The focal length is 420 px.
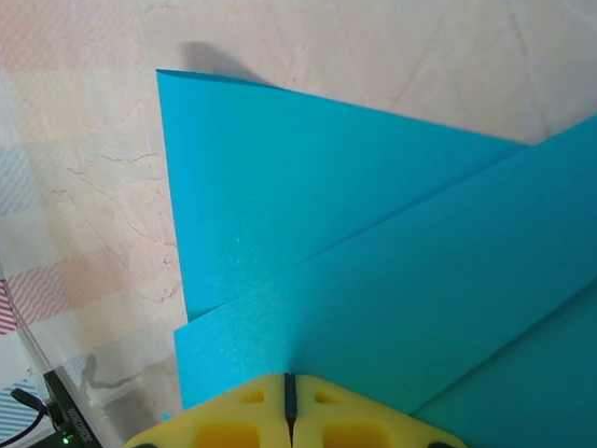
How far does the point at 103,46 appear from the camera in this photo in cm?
11.6

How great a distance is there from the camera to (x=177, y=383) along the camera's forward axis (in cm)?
15.2

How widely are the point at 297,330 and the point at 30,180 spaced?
22.1 cm

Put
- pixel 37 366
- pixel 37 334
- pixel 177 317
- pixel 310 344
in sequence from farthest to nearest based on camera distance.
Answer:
pixel 37 366 → pixel 37 334 → pixel 177 317 → pixel 310 344

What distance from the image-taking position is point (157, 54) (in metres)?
0.097

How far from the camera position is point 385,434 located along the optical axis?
0.066 metres

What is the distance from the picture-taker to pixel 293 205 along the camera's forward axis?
7.5 cm

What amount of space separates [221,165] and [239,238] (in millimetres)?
16

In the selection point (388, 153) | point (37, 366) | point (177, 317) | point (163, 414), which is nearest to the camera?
point (388, 153)

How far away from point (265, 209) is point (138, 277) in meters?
0.089

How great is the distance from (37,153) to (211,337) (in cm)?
15.7

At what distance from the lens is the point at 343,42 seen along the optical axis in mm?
60

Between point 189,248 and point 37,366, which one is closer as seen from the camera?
point 189,248

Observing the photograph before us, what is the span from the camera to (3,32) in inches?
7.42

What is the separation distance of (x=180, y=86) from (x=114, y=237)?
0.293 feet

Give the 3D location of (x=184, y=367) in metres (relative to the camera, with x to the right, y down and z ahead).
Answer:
(-0.035, 0.044, 0.126)

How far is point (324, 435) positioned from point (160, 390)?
0.125 metres

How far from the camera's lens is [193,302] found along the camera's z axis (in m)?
0.112

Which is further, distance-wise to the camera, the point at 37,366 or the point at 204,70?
the point at 37,366

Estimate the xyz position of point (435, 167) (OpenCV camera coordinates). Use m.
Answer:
(0.017, -0.007, 0.054)

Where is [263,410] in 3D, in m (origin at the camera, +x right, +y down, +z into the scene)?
(-0.006, 0.032, 0.071)

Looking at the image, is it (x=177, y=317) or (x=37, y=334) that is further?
(x=37, y=334)

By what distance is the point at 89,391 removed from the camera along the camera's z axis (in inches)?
11.61
